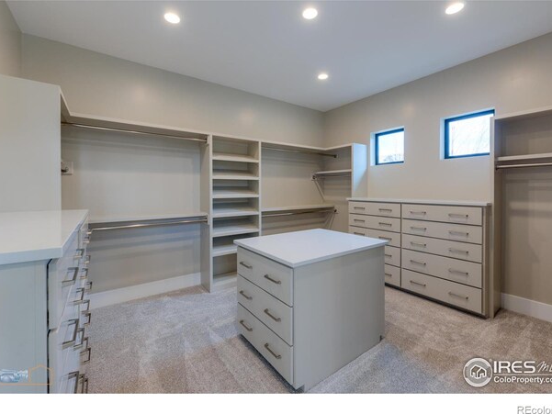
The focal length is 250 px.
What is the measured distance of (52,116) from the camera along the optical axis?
183cm

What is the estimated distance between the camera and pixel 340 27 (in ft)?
7.39

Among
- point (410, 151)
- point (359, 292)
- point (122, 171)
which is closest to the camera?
point (359, 292)

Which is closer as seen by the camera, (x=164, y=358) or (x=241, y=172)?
(x=164, y=358)

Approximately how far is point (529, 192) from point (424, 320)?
164cm

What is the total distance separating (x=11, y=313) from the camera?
750mm

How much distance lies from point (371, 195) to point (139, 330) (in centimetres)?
338

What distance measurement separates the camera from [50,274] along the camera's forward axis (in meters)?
0.80

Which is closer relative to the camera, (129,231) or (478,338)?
(478,338)

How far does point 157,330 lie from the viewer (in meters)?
2.28

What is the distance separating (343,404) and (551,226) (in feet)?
9.14

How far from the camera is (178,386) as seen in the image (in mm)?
1611

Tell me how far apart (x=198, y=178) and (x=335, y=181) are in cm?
231

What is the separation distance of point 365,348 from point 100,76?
3595mm

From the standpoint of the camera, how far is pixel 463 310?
2510mm

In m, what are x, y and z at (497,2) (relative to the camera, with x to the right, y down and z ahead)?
(1.72, -1.59, 1.93)

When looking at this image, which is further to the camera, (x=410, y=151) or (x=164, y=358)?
(x=410, y=151)

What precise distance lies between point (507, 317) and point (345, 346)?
190 centimetres

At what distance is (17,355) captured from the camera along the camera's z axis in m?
0.76

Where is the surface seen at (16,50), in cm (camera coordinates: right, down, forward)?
(-223, -134, 223)

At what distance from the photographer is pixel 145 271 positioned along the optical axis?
3.03 m

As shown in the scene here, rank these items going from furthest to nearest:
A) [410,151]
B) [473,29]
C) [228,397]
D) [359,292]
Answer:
[410,151]
[473,29]
[359,292]
[228,397]

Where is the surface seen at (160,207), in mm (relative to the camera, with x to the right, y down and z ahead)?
(-1391, 11, 3091)
